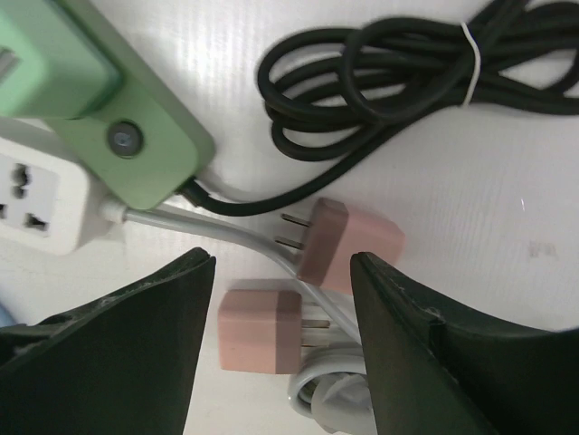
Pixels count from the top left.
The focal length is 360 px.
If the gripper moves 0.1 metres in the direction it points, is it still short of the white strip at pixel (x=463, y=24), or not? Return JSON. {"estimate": false}
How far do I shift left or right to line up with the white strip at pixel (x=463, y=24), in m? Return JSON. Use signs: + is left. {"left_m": -0.076}
